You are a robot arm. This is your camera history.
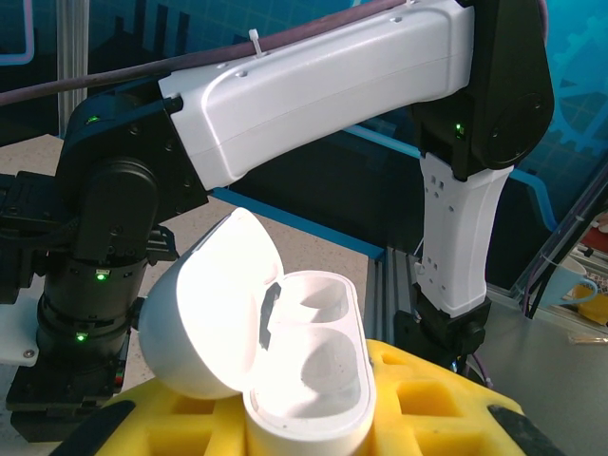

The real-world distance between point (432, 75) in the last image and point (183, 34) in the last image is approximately 61cm.
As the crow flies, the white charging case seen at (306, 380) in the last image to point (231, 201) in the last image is 72cm.
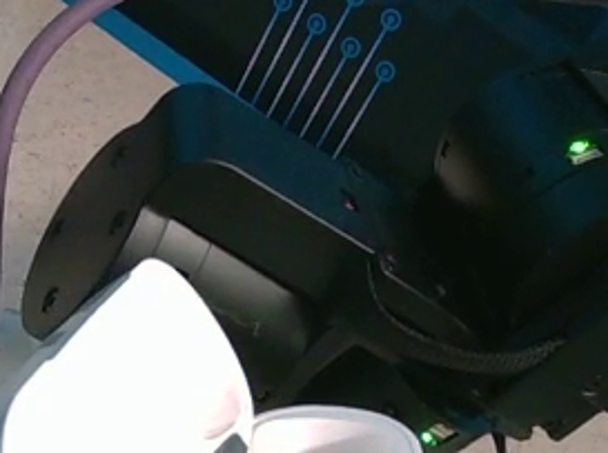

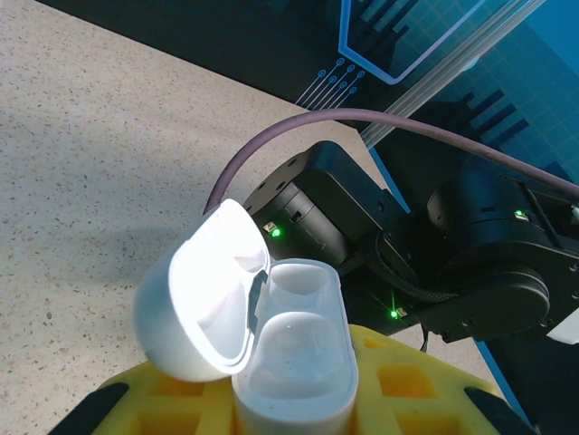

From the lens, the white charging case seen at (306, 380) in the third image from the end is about 6cm away.
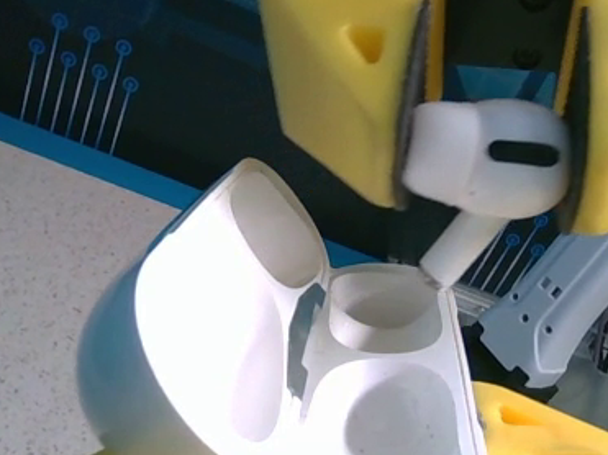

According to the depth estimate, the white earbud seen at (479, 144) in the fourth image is 7cm from the camera.
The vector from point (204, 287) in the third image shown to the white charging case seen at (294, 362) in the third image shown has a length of 2cm.
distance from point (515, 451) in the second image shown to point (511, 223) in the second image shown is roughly 40cm
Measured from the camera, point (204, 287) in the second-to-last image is 6cm away.
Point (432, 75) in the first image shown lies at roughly 22cm from the camera.
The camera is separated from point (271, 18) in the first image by 65cm.
